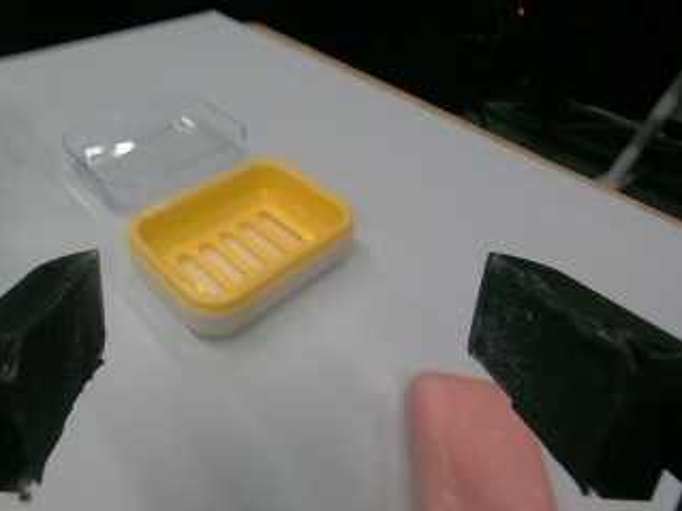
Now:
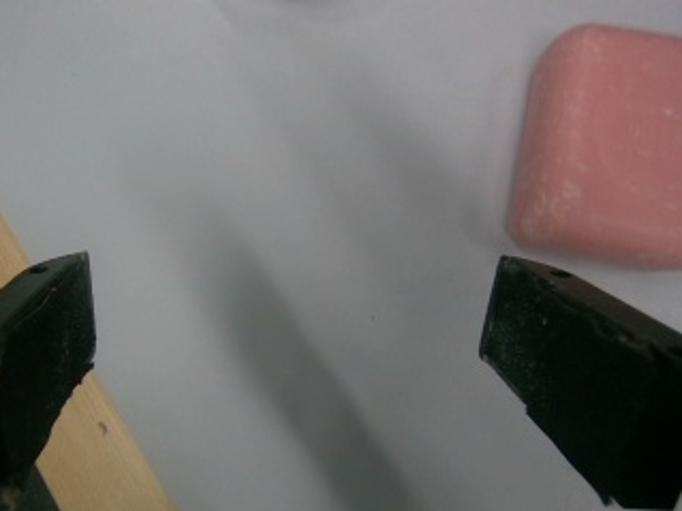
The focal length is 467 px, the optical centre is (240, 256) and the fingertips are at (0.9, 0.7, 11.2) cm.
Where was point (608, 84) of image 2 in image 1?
[452, 414]
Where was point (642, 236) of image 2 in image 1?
out of view
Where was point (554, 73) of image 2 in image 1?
[416, 405]
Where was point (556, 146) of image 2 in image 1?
[432, 464]
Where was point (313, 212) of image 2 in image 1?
out of view
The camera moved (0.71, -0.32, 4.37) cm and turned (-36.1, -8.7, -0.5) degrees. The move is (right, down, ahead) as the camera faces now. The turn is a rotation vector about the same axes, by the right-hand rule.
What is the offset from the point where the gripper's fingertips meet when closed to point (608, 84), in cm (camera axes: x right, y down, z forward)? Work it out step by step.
Match in image 1: (452, 414)
Lens distortion: small
Without the rotation = (452, 414) rotated by (36.1, 8.7, 0.5) degrees = (543, 112)
Shift in x = 543 - 608 = -65 px
Pixels from centre = 543 - 240 = 303 px
Depth = (focal length × move right - pixels from centre × move ahead) / shift = (467 × 0.71 - 303 × 4.37) / (-65) = (331.57 - 1324.11) / (-65) = -992.54 / (-65) = 15.3 cm
Right of the camera ≈ 12.2 cm
Down from the camera ≈ -5.7 cm
Offset = (right, down, depth) - fingertips = (12.2, -5.7, 15.3) - (0.9, 0.7, 11.2) = (11.3, -6.4, 4.1) cm
Between the fingers? no
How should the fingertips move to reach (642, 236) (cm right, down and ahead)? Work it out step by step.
Match in image 1: out of view, so can't triangulate
Estimated depth ≈ 14.1 cm
Right of the camera ≈ 12.3 cm
Down from the camera ≈ -0.6 cm
Offset = (right, down, depth) - fingertips = (12.3, -0.6, 14.1) - (0.9, 0.7, 11.2) = (11.4, -1.3, 2.9) cm
Between the fingers? no
